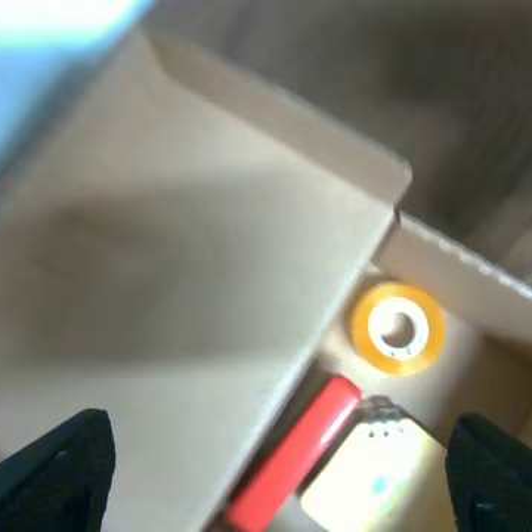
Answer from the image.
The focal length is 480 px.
Q: By how much should the gripper move forward to bring its tips level with the yellow tape roll?
(1) 5 inches (2) 12 inches (3) 8 inches
A: 3
Q: If the gripper were to line up with the yellow tape roll, would it shift left or right?
(1) right (2) left
A: 1
